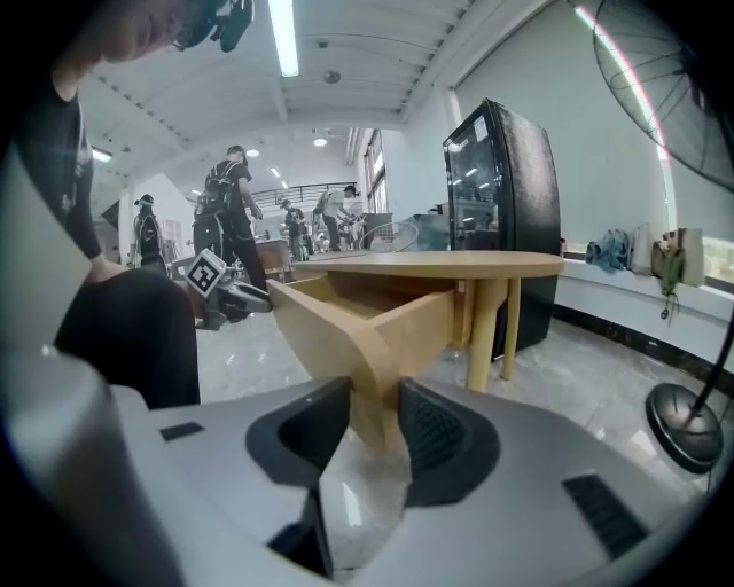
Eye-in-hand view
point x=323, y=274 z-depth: 51.0 cm
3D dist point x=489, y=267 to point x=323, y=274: 44.0 cm
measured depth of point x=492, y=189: 52.5 cm
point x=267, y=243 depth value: 205.2 cm
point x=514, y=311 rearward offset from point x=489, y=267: 27.6 cm
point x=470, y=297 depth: 22.7 cm
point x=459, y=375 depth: 61.6 cm
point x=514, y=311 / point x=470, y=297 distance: 36.7 cm
